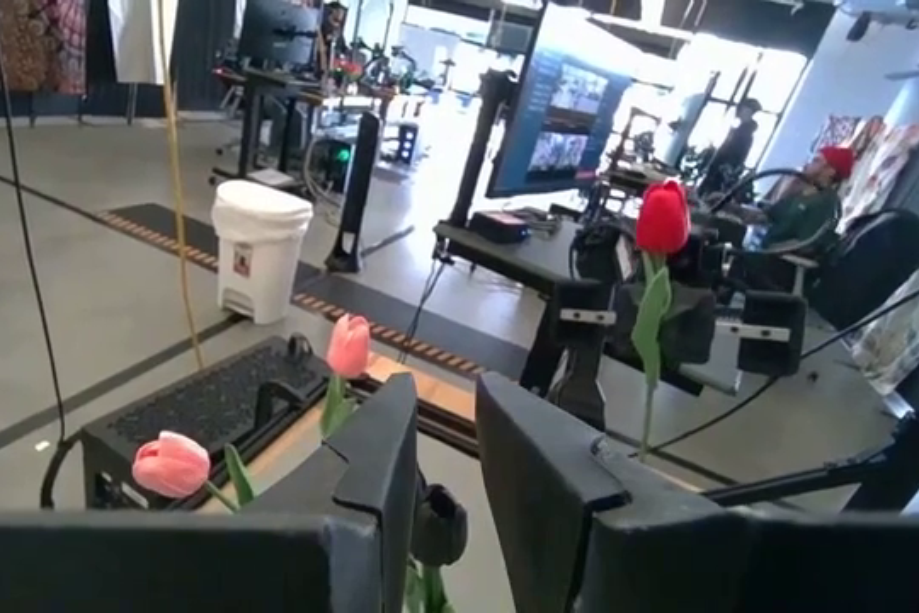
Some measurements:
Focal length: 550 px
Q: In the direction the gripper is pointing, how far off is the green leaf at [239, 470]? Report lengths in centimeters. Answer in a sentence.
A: The remaining forward travel before the fingers are even with the green leaf at [239, 470] is 22.8 centimeters.
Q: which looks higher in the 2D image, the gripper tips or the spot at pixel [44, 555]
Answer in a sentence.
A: In the 2D image, the gripper tips appear higher than the spot at pixel [44, 555].
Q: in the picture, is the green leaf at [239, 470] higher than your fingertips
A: No.
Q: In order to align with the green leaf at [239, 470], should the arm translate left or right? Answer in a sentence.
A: Relative to my fingers, the green leaf at [239, 470] is on my left.
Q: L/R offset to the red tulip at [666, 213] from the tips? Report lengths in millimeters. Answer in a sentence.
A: In the left-right direction, the red tulip at [666, 213] is displaced from the claw by 163 millimeters to the right.
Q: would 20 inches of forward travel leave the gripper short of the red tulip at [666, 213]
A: No
